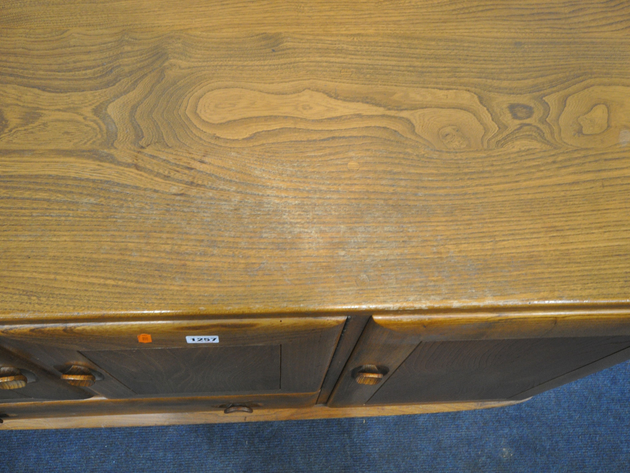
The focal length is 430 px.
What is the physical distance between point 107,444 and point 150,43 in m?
0.79

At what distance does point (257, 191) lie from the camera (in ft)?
1.43

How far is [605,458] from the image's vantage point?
908 mm

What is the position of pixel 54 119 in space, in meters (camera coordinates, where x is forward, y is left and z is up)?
(0.47, 0.28, 0.12)

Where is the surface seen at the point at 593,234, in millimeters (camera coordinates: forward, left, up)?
(413, -268, 2)

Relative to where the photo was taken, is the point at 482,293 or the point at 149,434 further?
the point at 149,434

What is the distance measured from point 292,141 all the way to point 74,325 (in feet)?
0.89

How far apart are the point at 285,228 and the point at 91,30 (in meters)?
0.35

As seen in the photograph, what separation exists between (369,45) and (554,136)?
0.24 metres

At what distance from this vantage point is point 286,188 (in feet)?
1.44

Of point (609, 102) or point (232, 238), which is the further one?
point (609, 102)

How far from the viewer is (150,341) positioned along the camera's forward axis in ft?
1.37

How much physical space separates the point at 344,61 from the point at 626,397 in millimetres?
983

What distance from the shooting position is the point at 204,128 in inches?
18.6

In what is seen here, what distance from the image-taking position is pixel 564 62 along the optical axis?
51 centimetres

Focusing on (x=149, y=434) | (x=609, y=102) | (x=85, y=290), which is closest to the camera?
(x=85, y=290)

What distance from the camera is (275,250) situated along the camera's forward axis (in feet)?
1.32

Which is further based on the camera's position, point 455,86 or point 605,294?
point 455,86

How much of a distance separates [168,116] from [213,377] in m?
0.34

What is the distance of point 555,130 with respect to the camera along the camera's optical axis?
477mm

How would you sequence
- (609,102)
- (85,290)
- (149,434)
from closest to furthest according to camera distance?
(85,290)
(609,102)
(149,434)

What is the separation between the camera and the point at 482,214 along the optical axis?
1.39 ft

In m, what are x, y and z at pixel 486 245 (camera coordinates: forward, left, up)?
(0.41, -0.16, -0.01)
